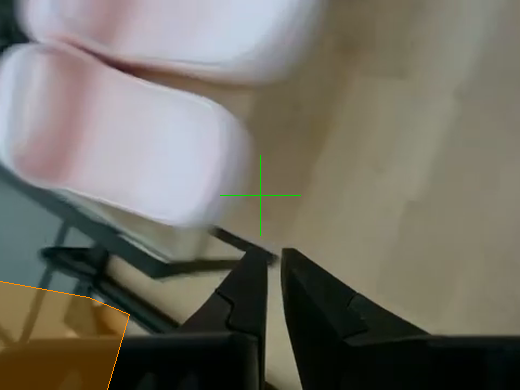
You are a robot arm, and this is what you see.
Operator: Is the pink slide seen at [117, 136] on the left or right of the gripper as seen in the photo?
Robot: left
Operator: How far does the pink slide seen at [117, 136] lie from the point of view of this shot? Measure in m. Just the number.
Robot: 0.228
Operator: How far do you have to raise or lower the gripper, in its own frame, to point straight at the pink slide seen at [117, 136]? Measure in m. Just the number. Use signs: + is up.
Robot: 0.015
